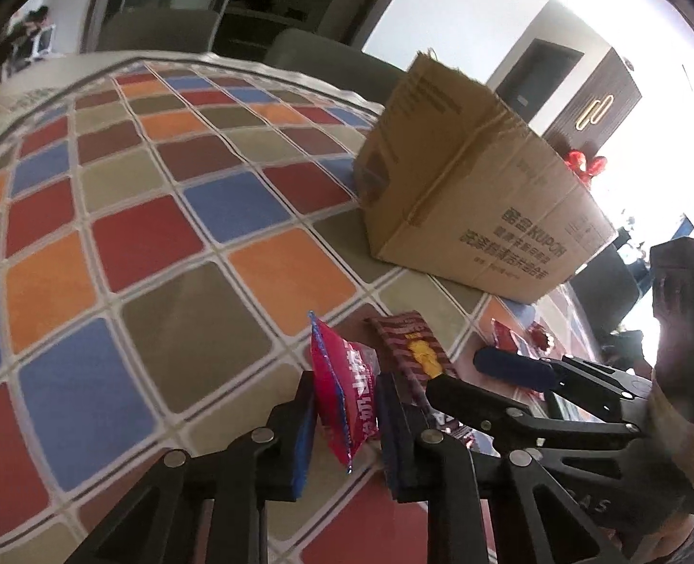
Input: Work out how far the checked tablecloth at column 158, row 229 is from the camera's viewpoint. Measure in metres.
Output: 0.160 metres.
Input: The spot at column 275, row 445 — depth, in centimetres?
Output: 7.1 centimetres.
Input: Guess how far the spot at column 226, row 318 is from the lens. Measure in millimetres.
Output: About 147 millimetres.
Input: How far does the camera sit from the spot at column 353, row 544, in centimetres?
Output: Estimated at 9.8 centimetres.
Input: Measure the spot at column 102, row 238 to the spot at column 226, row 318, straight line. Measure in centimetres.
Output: The distance is about 10.2 centimetres.
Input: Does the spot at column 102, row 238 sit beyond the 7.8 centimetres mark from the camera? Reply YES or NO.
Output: YES
